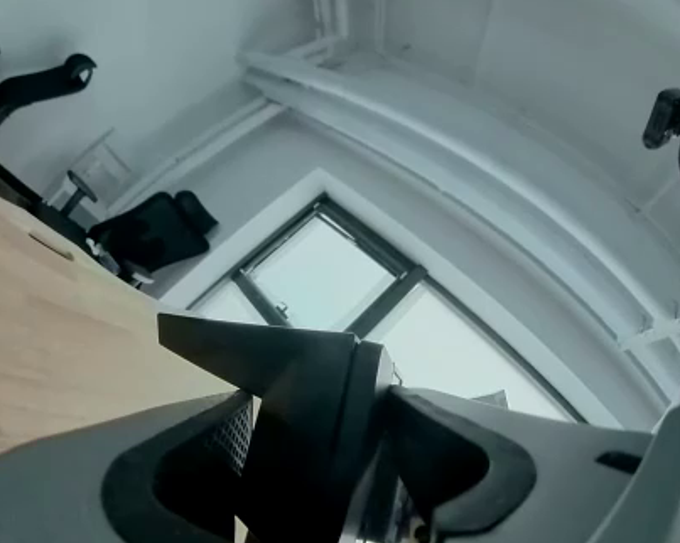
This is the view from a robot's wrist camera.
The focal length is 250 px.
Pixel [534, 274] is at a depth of 4ft.
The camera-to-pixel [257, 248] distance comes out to 6ft.
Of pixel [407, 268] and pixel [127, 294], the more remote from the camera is pixel [407, 268].
